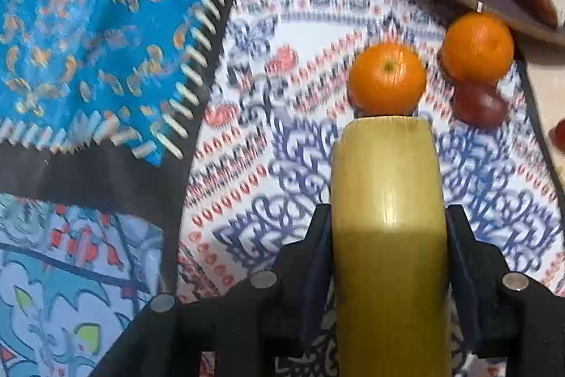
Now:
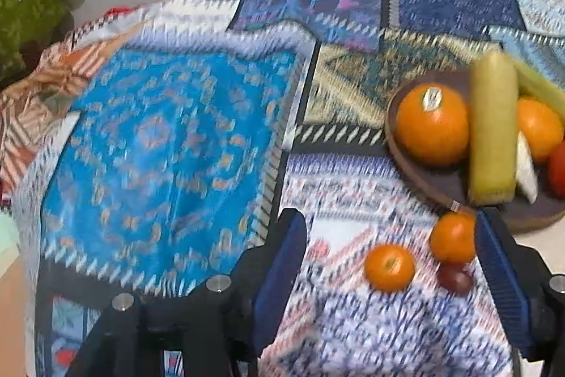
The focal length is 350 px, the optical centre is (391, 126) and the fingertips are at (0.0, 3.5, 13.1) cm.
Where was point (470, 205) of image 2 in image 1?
[494, 8]
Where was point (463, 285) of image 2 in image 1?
[493, 113]
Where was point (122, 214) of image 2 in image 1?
[31, 49]
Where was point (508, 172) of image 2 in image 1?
out of view
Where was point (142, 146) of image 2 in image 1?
out of view
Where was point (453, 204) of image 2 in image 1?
[473, 2]
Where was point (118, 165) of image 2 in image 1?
out of view
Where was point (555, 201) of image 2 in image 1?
out of view
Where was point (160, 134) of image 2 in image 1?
out of view
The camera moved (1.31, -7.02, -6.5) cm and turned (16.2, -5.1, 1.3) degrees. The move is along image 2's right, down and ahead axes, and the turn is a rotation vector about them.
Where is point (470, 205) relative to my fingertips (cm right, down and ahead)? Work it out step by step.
Match in image 1: (494, 8)
Lens distortion: too large to triangulate
Estimated depth ~ 24.2 cm
Right of the camera ~ 5.6 cm
Down from the camera ~ 5.7 cm
From the fingertips = (right, down, depth) - fingertips = (5.6, 5.7, 24.2) - (0.0, 3.5, 13.1) = (5.6, 2.2, 11.1) cm
Would the fingertips close on that exact spot? no
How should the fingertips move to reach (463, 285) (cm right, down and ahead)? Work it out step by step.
Match in image 1: (493, 113)
Lens distortion: too large to triangulate
Estimated depth ~ 21.2 cm
Right of the camera ~ 4.8 cm
Down from the camera ~ 10.6 cm
From the fingertips = (right, down, depth) - fingertips = (4.8, 10.6, 21.2) - (0.0, 3.5, 13.1) = (4.8, 7.1, 8.1) cm
Would the fingertips close on that exact spot? no
